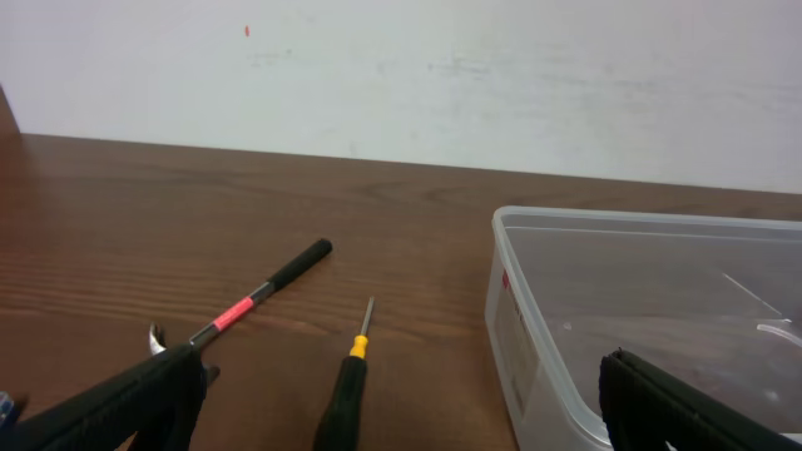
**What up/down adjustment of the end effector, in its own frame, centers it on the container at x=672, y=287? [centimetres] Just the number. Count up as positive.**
-13.4

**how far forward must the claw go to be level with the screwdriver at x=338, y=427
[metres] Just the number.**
0.096

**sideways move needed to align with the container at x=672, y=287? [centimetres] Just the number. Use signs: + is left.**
-23.7

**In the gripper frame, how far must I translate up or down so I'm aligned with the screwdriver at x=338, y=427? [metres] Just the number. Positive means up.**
-0.146

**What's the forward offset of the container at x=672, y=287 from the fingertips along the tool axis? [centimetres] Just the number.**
22.7

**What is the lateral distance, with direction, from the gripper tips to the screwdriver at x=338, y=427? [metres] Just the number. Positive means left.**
0.039

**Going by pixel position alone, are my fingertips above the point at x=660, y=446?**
yes

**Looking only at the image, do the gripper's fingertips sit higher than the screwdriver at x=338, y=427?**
yes

